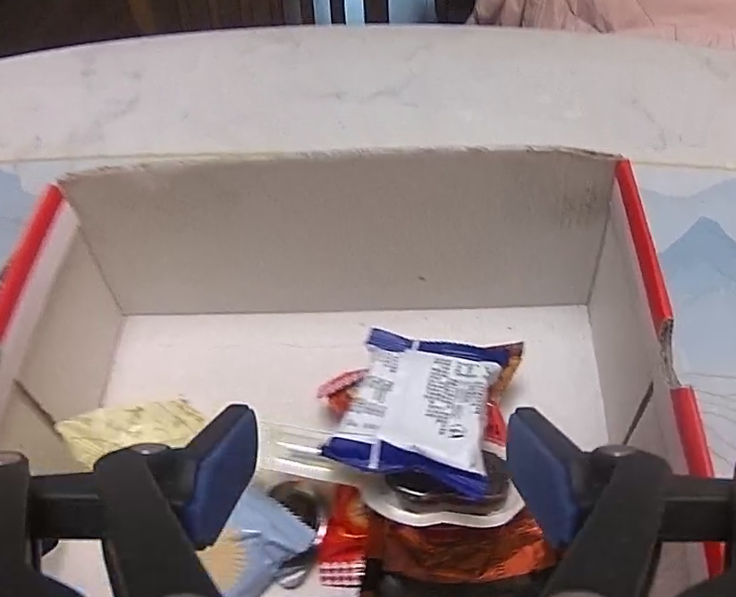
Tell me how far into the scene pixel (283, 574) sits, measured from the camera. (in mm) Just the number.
283
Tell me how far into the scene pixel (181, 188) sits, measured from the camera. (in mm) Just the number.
314
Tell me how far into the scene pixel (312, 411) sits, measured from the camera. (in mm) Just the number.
340
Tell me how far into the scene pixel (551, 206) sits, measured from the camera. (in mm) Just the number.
311
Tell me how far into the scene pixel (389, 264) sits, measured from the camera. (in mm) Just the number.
346
